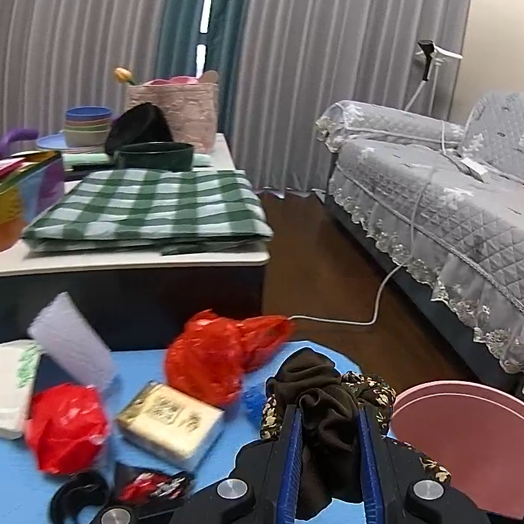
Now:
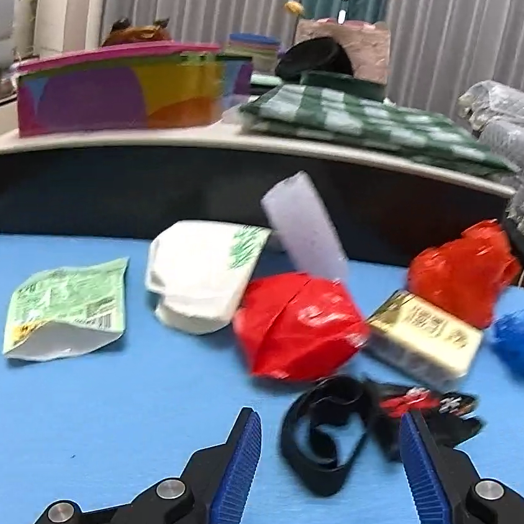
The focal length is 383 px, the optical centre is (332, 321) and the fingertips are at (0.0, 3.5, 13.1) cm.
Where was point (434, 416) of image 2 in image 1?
[152, 498]
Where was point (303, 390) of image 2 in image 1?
[65, 482]
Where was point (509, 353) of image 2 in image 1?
[256, 422]
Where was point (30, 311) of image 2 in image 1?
out of view
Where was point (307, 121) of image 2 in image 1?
[71, 236]
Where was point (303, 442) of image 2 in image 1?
[68, 522]
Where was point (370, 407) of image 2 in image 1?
[107, 493]
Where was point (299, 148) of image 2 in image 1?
[63, 265]
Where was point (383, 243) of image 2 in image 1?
[171, 322]
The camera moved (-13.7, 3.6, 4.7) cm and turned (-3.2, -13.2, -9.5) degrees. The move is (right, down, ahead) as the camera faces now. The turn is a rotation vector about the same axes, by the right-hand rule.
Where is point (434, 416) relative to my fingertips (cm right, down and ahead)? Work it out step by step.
Match in image 1: (152, 498)
Lens distortion: too large to triangulate
Depth: about 19.2 cm
Right of the camera: about 5.4 cm
Down from the camera: about 5.0 cm
Offset = (right, down, depth) - fingertips = (5.4, 5.0, 19.2) - (0.0, 3.5, 13.1) = (5.4, 1.5, 6.1) cm
Between the fingers? no
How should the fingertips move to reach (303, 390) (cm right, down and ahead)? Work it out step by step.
Match in image 1: (65, 482)
Lens distortion: too large to triangulate
Depth: about 22.7 cm
Right of the camera = (x - centre x) * depth / focal length = (303 - 332) * 22.7 / 383 = -1.7 cm
Down from the camera = (y - centre y) * depth / focal length = (390 - 321) * 22.7 / 383 = 4.1 cm
Offset = (right, down, depth) - fingertips = (-1.7, 4.1, 22.7) - (0.0, 3.5, 13.1) = (-1.7, 0.6, 9.6) cm
Between the fingers? no
